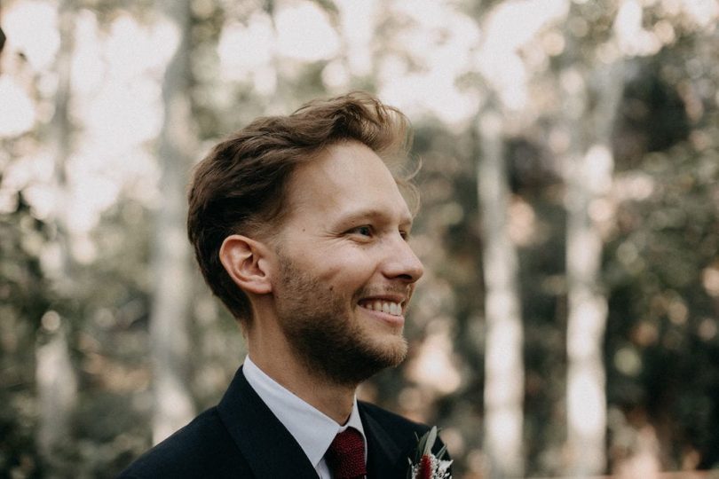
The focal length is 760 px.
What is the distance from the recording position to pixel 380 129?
2.38m

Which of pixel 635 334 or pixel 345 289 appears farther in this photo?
pixel 635 334

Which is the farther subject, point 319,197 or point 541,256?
point 541,256

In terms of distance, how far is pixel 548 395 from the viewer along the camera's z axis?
1872 cm

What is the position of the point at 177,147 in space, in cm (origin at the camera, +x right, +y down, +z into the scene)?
(-212, -107, 882)

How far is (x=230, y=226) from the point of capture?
7.13ft

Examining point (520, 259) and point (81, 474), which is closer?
point (81, 474)

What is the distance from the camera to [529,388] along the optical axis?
62.8ft

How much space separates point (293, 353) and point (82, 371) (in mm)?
24181

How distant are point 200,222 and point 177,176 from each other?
682 centimetres

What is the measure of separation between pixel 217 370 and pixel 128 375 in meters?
6.13

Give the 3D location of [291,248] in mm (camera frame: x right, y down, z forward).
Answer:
(-183, 25, 2049)

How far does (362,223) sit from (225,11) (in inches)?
442

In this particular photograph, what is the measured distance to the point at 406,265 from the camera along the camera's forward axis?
2039 mm

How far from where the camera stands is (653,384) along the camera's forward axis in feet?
57.7

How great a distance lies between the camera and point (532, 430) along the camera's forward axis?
18.7 metres

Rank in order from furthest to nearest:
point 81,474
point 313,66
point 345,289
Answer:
point 313,66, point 81,474, point 345,289

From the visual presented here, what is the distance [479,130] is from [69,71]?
30.6 feet

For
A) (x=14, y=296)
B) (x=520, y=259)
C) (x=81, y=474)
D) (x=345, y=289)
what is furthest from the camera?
(x=520, y=259)

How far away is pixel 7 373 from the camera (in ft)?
57.3

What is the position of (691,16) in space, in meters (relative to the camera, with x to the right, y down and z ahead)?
(4.86, -3.27, 11.13)

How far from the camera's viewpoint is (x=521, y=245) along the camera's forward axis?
19.5 m

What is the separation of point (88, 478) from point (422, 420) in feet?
47.1
